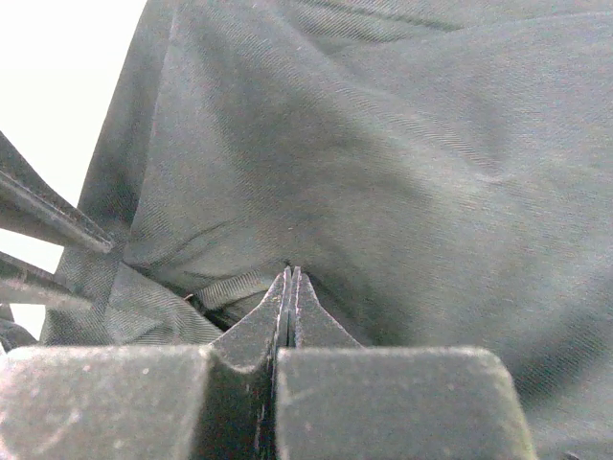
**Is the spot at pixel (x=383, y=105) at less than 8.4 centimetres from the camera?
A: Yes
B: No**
B

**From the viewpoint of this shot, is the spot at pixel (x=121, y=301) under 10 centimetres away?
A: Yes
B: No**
B

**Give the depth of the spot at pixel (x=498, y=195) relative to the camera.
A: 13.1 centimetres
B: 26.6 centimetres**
A

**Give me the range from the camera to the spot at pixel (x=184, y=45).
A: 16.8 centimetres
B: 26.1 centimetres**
A

